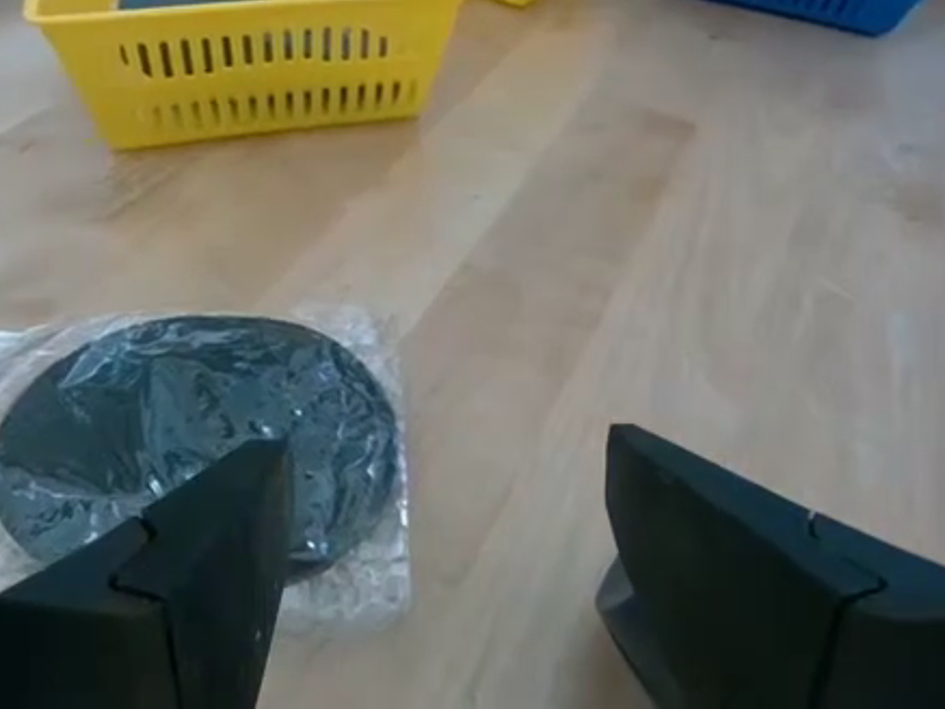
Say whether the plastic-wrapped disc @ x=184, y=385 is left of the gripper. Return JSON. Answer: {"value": true}
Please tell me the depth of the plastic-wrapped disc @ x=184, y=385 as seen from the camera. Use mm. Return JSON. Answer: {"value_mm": 186}
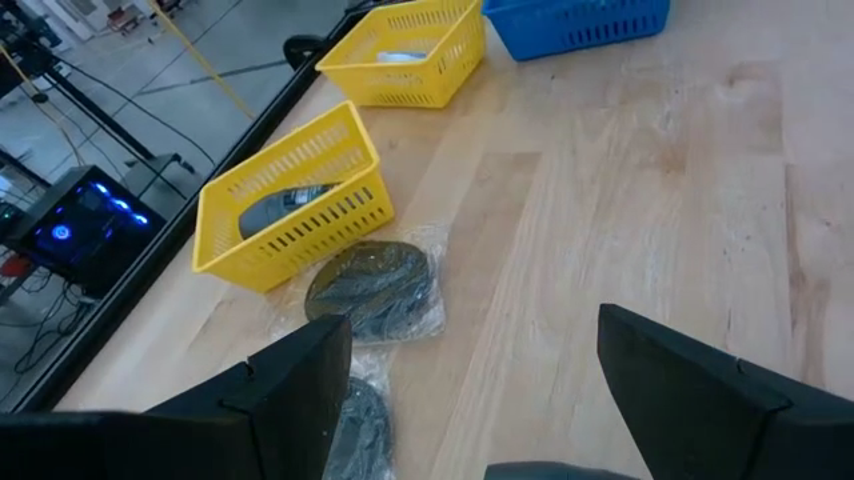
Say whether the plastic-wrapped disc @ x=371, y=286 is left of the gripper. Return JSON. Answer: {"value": true}
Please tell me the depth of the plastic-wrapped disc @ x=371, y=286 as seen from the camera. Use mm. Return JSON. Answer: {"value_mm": 295}
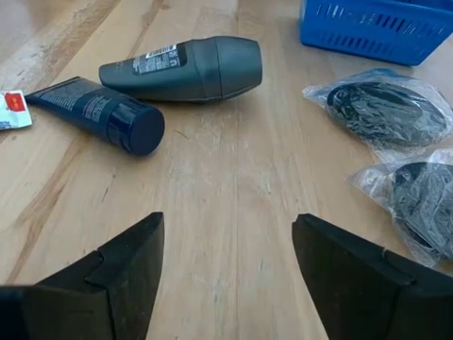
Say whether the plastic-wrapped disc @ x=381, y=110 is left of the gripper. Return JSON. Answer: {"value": false}
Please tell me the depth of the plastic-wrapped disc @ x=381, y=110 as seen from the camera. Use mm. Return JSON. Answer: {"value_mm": 232}
